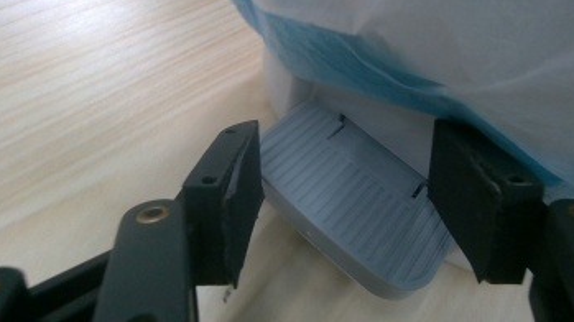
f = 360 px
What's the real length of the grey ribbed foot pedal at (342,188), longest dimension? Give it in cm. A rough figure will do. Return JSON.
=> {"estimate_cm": 7}
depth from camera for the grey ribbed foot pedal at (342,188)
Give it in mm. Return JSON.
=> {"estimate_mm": 108}
